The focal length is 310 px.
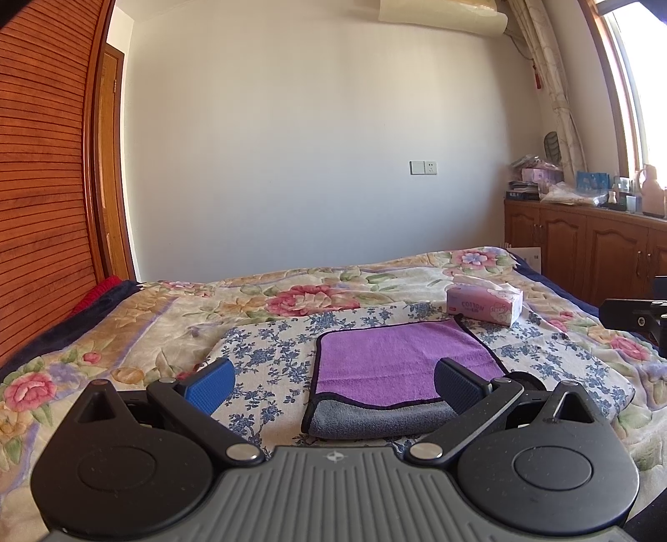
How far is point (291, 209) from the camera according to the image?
1782mm

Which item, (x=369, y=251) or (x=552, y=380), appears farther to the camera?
(x=369, y=251)

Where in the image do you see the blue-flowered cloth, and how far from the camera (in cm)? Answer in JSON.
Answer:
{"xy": [267, 355], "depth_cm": 54.5}

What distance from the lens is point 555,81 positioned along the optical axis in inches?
47.22

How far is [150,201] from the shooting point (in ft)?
5.552

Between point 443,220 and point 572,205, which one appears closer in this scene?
point 572,205

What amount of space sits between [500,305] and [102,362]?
0.838m

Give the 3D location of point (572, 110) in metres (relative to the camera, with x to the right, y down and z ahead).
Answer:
(1.448, -1.091, 1.241)

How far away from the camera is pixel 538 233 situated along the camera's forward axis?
4.956 ft

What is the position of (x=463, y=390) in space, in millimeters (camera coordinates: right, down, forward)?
(49, 39, 107)

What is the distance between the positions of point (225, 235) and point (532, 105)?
2343 mm

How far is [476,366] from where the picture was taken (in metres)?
0.430

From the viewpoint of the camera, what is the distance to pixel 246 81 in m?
1.521

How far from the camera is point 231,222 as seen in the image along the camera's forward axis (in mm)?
1776

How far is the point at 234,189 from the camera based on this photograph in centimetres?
172.2

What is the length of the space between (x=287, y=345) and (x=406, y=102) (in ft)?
5.617

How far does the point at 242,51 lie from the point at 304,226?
1.238 m

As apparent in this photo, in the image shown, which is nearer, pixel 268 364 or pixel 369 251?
pixel 268 364
